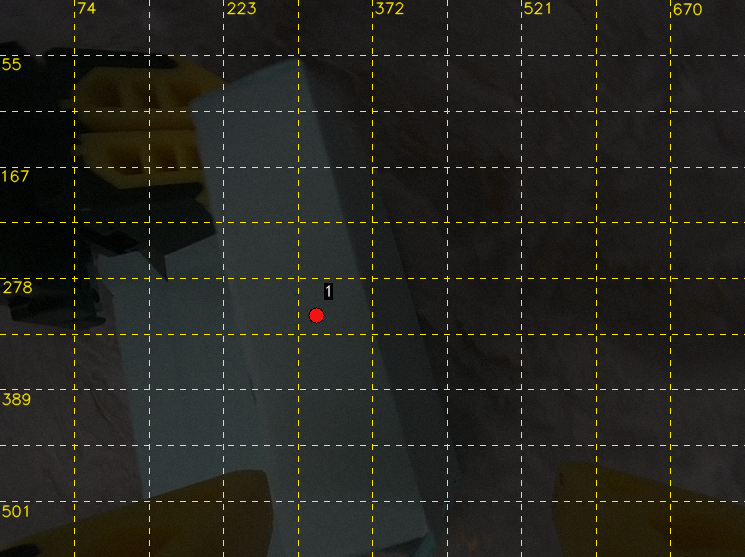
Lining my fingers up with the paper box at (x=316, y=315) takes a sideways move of 26 millimeters to the left.
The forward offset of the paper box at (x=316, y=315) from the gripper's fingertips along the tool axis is 57 millimeters.
